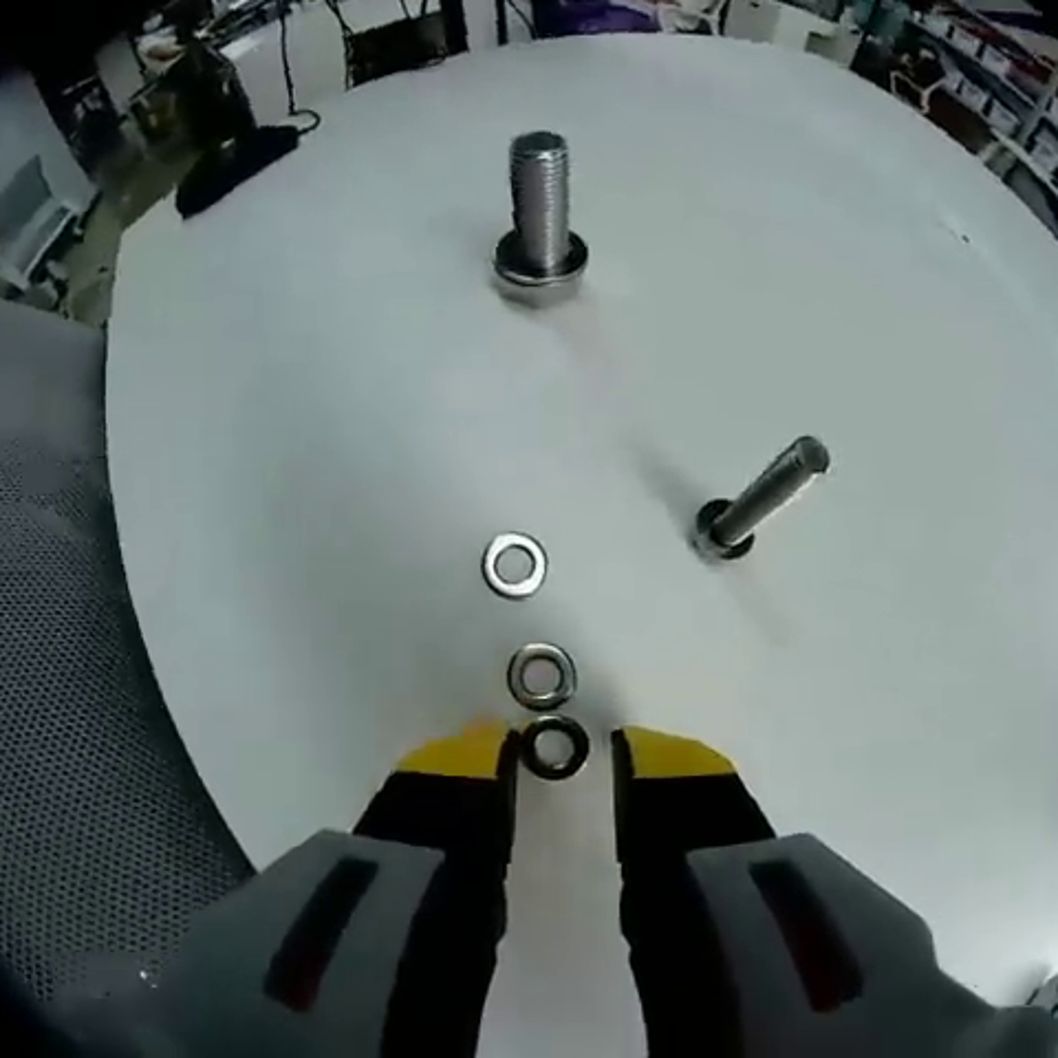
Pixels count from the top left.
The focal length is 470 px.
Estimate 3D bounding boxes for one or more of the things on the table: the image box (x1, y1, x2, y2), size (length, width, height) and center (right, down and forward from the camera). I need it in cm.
metal bolt: [694, 436, 831, 560], [1.7, 1.3, 5.9], [5.5, -0.6, 10.9] cm

